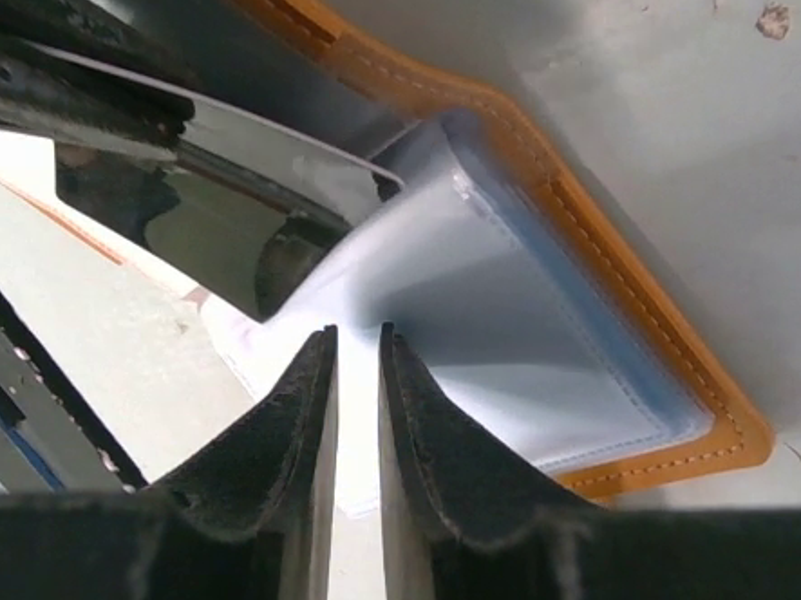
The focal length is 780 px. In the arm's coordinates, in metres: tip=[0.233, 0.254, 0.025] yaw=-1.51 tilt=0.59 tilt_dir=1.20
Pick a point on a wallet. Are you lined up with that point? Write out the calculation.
Wallet: pixel (604, 257)
Where the gripper would land: (396, 299)
Error right in the picture ≈ 0.039 m
Error up in the picture ≈ 0.029 m
Picture right, in the arm's axes = (cos(yaw), sin(yaw)) = (cos(-1.51), sin(-1.51)) = (0.061, -0.998)
Picture up, in the arm's axes = (-sin(yaw), cos(yaw)) = (0.998, 0.061)
Move = error right × picture right + error up × picture up = 0.039 × (0.061, -0.998) + 0.029 × (0.998, 0.061) = (0.031, -0.037) m
Target = tip + move = (0.233, 0.254) + (0.031, -0.037) = (0.264, 0.217) m
Distance to move = √(0.031² + (-0.037)²) = 0.048 m
Lined up (within 0.02 m)? 0.048 ≥ 0.02, so no
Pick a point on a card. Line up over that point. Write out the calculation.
Card: pixel (225, 212)
Where the gripper would land: (396, 299)
Error right in the picture ≈ -0.030 m
Error up in the picture ≈ 0.020 m
Picture right, in the arm's axes = (cos(yaw), sin(yaw)) = (cos(-1.51), sin(-1.51)) = (0.061, -0.998)
Picture up, in the arm's axes = (-sin(yaw), cos(yaw)) = (0.998, 0.061)
Move = error right × picture right + error up × picture up = -0.030 × (0.061, -0.998) + 0.020 × (0.998, 0.061) = (0.018, 0.031) m
Target = tip + move = (0.233, 0.254) + (0.018, 0.031) = (0.251, 0.285) m
Distance to move = √(0.018² + 0.031²) = 0.036 m
Lined up to begin with (within 0.02 m)? 0.036 ≥ 0.02, so no
